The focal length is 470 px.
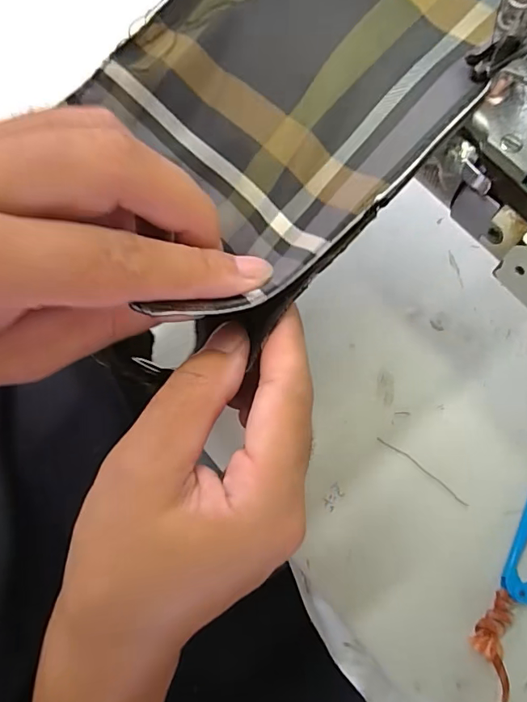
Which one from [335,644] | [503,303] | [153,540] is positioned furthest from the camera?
[503,303]

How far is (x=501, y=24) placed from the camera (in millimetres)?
150

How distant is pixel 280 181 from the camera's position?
0.587ft

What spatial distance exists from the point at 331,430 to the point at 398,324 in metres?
0.078

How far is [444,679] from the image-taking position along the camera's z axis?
0.208 meters

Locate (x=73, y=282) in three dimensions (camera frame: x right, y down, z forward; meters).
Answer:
(-0.053, -0.018, 0.136)

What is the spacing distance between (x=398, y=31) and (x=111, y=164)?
113 millimetres

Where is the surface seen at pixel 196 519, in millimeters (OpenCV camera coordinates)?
(-21, 54, 142)

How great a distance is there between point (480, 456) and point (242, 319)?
165 mm

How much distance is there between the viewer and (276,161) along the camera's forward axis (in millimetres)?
181

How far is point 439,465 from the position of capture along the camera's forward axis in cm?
25.2

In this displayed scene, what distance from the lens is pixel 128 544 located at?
141 mm

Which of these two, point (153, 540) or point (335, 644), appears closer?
point (153, 540)

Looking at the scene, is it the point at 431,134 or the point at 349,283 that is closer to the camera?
the point at 431,134

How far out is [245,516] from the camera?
14.0cm

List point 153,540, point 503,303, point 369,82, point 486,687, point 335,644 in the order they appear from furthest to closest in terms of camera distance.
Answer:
point 503,303 > point 335,644 > point 486,687 > point 369,82 > point 153,540

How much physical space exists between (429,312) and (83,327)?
0.206 metres

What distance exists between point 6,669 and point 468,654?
0.288 meters

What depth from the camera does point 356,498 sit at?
248mm

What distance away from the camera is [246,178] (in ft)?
0.608

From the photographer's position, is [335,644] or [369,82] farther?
[335,644]

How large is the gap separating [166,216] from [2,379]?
81mm

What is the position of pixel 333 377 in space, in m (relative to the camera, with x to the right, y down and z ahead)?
(0.042, 0.018, 0.276)
